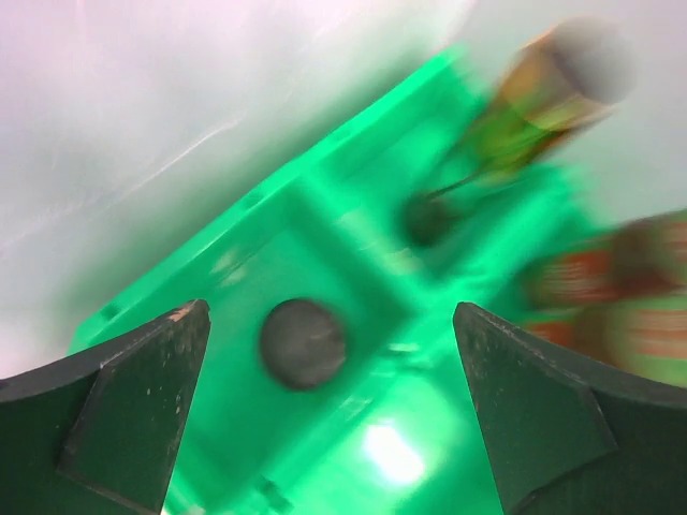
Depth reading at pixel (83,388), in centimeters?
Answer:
approximately 7.8cm
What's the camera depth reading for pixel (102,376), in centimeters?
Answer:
approximately 8.5cm
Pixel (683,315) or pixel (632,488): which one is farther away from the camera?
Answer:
pixel (683,315)
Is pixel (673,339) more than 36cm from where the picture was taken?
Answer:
nope
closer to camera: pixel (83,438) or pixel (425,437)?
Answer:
pixel (83,438)
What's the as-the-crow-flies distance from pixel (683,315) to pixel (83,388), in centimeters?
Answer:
approximately 21.5cm
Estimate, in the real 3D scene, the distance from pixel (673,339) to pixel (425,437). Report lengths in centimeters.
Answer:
approximately 16.5cm
